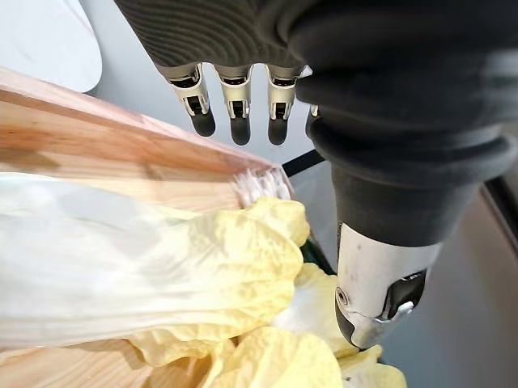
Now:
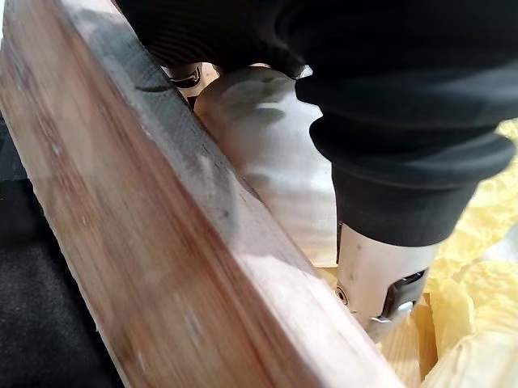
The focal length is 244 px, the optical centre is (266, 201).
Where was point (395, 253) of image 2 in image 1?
on the gripper
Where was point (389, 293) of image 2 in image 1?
on the gripper
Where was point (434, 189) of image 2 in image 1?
on the gripper
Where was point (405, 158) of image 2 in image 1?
on the gripper
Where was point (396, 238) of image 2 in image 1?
on the gripper
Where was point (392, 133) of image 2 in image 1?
on the gripper
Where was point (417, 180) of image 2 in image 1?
on the gripper
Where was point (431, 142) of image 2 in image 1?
on the gripper
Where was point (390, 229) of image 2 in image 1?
on the gripper
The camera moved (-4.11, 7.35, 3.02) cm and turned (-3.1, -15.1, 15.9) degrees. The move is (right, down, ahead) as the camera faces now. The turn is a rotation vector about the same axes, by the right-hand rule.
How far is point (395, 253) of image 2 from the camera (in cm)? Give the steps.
Match in image 1: it moves with the camera, so can't triangulate
Depth by eye ≈ 6.7 cm
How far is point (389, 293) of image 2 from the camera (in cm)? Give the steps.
Match in image 1: it moves with the camera, so can't triangulate
Depth by eye ≈ 7.5 cm
